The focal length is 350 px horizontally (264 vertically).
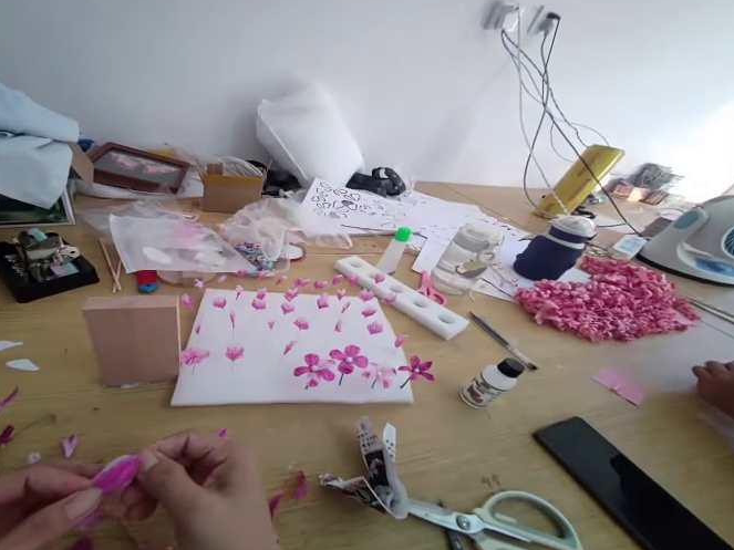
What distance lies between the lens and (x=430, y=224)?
97.1cm

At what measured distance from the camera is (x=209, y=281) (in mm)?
516

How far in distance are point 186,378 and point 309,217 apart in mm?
546

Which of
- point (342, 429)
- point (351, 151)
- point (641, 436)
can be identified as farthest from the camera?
point (351, 151)

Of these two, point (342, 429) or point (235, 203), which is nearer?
point (342, 429)

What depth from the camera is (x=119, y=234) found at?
49.1 cm

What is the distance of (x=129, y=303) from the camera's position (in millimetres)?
288

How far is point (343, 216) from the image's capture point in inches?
33.51

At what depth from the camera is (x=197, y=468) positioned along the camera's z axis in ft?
0.819

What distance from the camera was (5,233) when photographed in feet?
1.535

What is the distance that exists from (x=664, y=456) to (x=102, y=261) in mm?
829

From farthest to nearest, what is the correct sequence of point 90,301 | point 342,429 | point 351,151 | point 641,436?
point 351,151, point 641,436, point 342,429, point 90,301

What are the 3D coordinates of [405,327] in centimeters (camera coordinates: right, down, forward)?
(5.3, 10.0, 55.6)

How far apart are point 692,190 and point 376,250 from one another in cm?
193.9

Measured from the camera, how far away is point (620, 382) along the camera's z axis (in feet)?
1.949

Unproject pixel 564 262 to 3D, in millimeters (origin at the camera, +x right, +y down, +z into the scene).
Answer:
(402, -43, 804)

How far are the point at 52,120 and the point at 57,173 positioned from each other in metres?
0.152

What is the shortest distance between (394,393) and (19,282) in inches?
21.76

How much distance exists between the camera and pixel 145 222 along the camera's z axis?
56.3cm

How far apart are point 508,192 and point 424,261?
3.196 ft

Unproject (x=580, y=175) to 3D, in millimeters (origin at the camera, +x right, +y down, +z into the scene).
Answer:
(663, -423, 1179)

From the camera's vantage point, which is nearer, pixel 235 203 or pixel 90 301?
pixel 90 301

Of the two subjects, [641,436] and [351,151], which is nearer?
[641,436]
